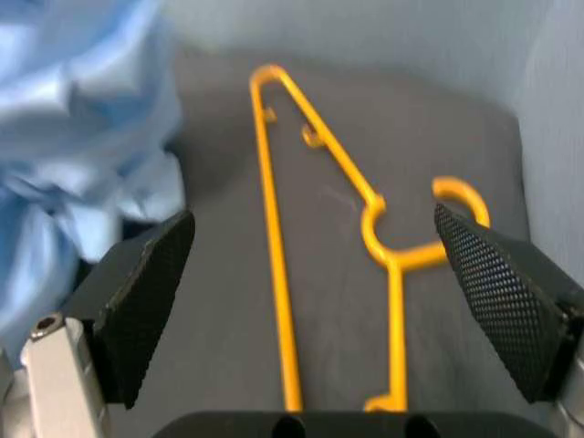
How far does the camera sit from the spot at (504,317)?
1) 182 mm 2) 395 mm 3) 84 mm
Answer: 3)
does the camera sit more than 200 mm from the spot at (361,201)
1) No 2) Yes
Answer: 2)
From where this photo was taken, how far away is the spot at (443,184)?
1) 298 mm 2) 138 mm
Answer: 1)
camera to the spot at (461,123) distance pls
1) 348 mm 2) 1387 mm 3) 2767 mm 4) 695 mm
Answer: 1)
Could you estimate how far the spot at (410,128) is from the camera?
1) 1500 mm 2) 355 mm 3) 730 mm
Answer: 2)
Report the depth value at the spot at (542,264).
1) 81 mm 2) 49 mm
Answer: 1)
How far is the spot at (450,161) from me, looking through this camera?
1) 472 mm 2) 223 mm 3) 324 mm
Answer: 3)
